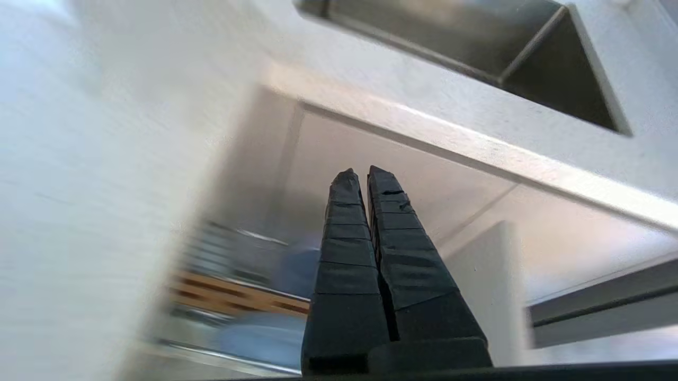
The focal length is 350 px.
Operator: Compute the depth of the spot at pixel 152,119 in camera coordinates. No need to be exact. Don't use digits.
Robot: thirty centimetres
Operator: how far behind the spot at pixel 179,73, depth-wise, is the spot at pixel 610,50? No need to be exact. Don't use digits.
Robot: twenty-five centimetres
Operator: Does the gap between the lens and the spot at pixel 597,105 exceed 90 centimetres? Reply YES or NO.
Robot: NO
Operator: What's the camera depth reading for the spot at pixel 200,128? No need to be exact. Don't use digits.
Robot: thirty-one centimetres
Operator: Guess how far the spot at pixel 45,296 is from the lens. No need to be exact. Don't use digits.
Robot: twenty-one centimetres
